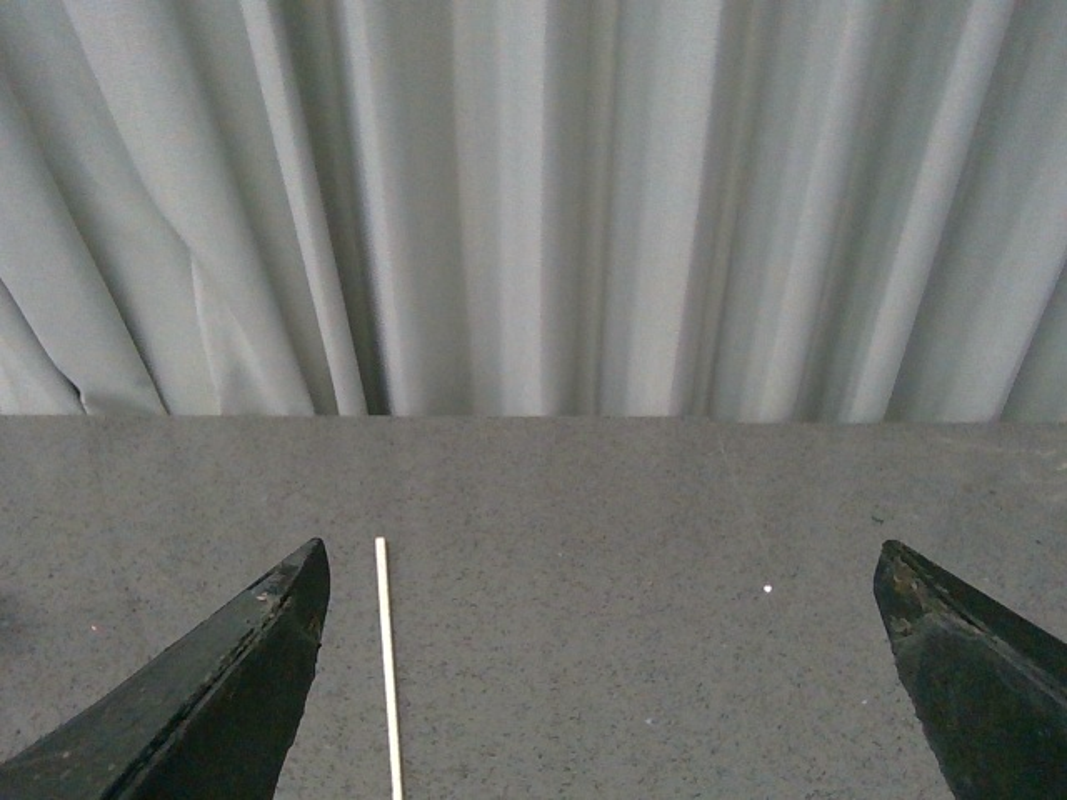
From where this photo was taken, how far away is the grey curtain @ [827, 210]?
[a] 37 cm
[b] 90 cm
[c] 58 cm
c

